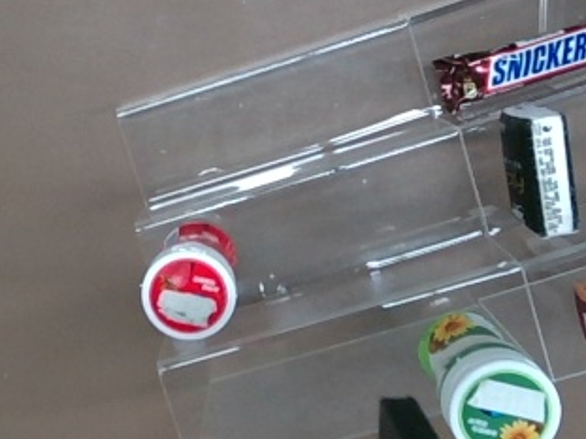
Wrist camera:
Input: What's the depth of the point at (x=102, y=29) in this frame?
(A) 136mm (B) 557mm (C) 348mm (D) 218mm
Output: B
Input: i need the depth for the point at (x=341, y=340)
(A) 5829mm (B) 2712mm (C) 587mm (D) 1262mm
Output: C
Input: does the point at (x=65, y=334) sit further than 300mm away from the lens
(A) Yes (B) No
Output: A
Input: How far away does the point at (x=419, y=185) sit from the point where this was shot?
(A) 594mm (B) 377mm
Output: A
Input: How far away does the point at (x=551, y=134) sit from the point where this was shot?
(A) 261mm (B) 447mm
Output: B
Input: Which one is more in the foreground, the point at (x=181, y=283) or the point at (x=325, y=406)?
(A) the point at (x=181, y=283) (B) the point at (x=325, y=406)
Output: A
Input: What's the straight distance from the point at (x=341, y=340) over to the point at (x=181, y=283)?
(A) 212mm (B) 399mm
Output: A
Input: Give me the direct distance from the point at (x=551, y=134) to the point at (x=419, y=185).
(A) 392mm (B) 248mm (C) 620mm (D) 157mm
Output: D
